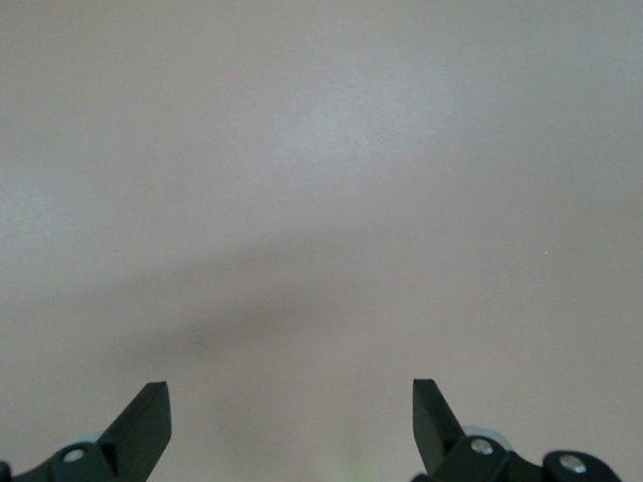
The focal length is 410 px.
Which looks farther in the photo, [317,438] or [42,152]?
[317,438]

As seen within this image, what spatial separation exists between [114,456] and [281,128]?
0.546 m

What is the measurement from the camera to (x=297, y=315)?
65.2 cm

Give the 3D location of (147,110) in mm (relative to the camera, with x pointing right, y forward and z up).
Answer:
(-256, 599, 193)

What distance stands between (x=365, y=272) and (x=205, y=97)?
1.169 feet

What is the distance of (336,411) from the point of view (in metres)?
0.678

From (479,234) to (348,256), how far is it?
208 mm

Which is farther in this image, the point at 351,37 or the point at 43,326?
the point at 43,326

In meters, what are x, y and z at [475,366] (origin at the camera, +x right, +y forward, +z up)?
(0.252, 0.674, -0.206)

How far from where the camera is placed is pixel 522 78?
61.1 centimetres

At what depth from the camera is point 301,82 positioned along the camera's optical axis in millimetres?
601

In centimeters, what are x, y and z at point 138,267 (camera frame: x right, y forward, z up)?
(-28.2, 63.3, -4.1)

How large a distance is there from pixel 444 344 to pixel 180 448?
0.466 metres

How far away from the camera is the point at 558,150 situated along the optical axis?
0.628 m

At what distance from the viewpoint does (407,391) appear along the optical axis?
67.7 centimetres

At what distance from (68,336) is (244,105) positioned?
45.4 centimetres

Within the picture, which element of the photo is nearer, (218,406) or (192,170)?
(192,170)

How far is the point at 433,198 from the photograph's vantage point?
634 millimetres

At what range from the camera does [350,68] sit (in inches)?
23.65

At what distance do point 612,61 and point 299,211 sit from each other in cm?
52.0

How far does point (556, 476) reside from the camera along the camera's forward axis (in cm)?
9.3
